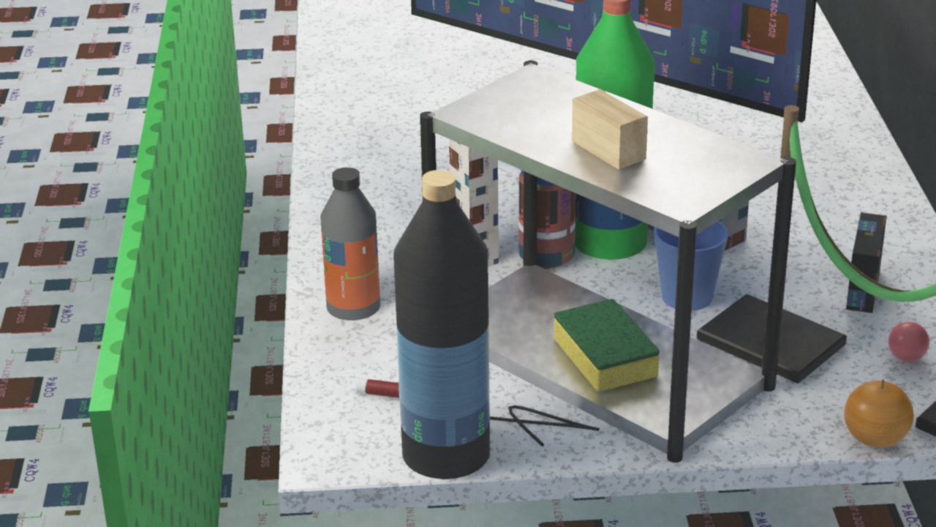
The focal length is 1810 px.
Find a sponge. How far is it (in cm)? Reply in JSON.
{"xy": [606, 345], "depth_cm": 186.4}
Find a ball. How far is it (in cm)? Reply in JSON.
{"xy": [909, 342], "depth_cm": 189.2}
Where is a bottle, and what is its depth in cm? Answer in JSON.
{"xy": [349, 249], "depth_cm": 195.3}
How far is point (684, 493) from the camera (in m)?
2.692
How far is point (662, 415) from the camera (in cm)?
181.6
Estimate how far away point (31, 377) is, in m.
2.971
